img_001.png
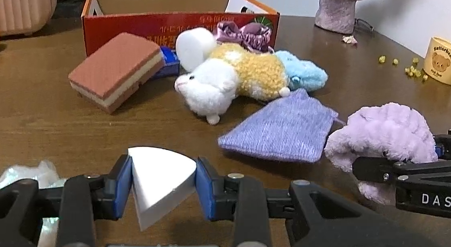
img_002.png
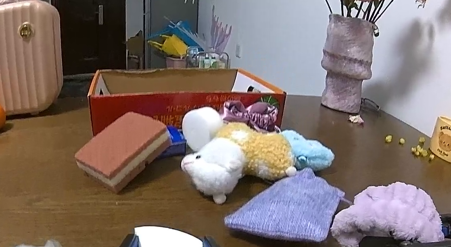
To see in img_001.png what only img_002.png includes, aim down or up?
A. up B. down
A.

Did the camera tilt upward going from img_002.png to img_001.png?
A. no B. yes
A.

